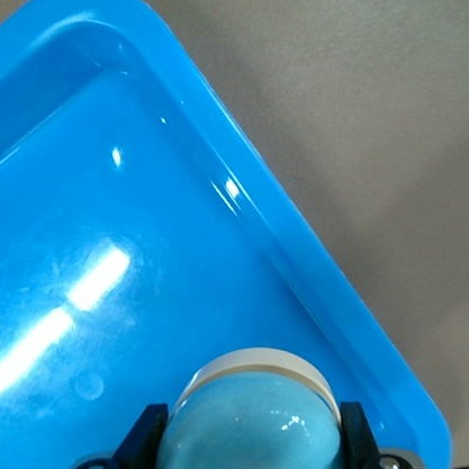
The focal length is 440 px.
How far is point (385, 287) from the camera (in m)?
0.211
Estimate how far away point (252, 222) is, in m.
0.195
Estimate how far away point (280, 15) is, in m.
0.187
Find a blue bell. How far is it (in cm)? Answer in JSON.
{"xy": [252, 448], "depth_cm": 11.0}
